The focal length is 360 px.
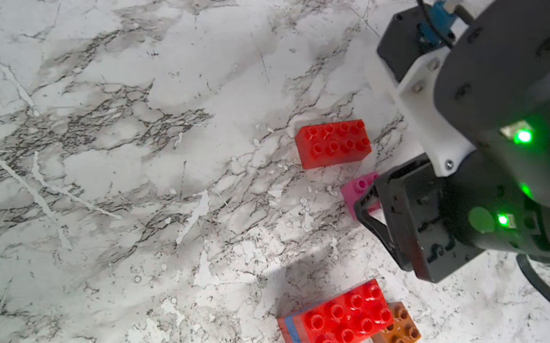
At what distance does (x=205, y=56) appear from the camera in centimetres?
33.3

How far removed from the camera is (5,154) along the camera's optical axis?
0.841 ft

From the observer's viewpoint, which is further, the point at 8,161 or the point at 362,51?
the point at 362,51

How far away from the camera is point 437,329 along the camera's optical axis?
0.307 meters

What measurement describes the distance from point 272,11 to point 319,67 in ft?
0.226

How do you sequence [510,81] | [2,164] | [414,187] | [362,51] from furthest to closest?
[362,51] > [2,164] > [414,187] > [510,81]

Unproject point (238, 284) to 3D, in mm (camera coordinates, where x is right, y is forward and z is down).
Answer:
(-28, 271, 84)

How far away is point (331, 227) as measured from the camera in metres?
0.311

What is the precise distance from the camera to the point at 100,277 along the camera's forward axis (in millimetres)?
245

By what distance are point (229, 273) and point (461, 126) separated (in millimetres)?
197

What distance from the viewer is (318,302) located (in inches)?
10.63

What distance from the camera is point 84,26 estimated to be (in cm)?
30.9

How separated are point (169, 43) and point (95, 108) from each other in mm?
86

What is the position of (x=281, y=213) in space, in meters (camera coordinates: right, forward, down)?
(0.006, 0.302, 0.035)

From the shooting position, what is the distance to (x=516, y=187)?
16.8 centimetres

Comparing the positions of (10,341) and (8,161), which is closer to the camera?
(10,341)

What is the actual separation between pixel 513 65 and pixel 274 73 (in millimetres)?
252

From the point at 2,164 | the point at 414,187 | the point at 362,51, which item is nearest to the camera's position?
the point at 414,187

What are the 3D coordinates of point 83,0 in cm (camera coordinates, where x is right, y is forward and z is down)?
(-16.2, 31.7, -13.3)

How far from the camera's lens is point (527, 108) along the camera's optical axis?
109 millimetres

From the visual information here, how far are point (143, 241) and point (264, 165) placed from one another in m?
0.116

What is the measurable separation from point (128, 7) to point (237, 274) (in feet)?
0.775

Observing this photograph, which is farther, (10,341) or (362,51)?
(362,51)
